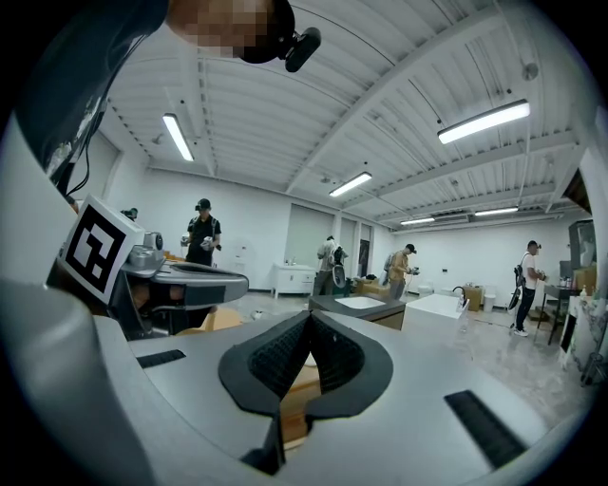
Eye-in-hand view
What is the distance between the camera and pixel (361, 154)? 212.2 cm
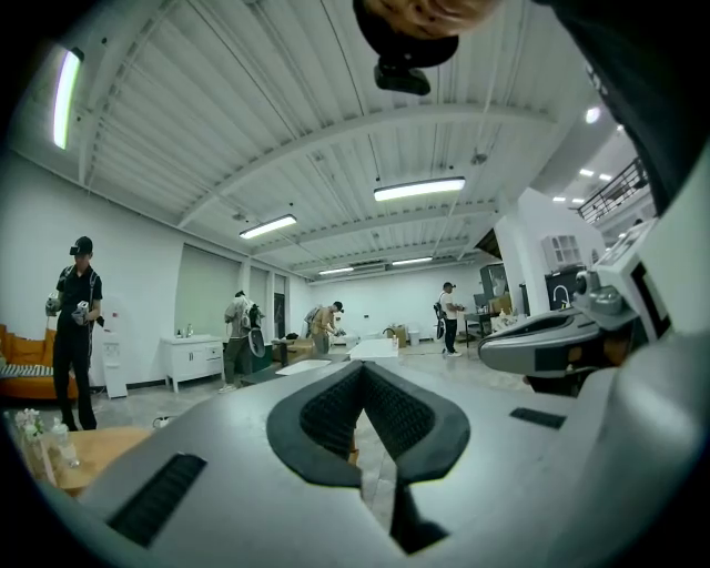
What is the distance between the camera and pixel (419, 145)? 154.1 cm
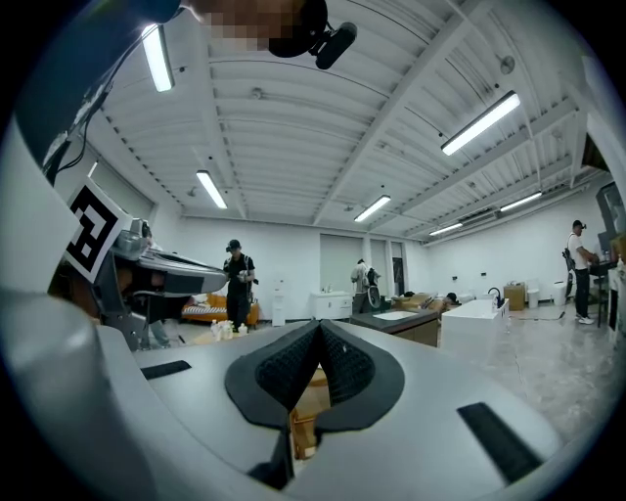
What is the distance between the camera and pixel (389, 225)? 457.0 cm
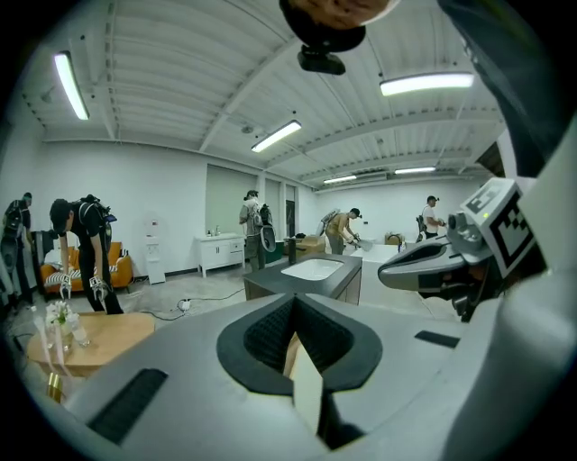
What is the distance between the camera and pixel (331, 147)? 290.4 cm
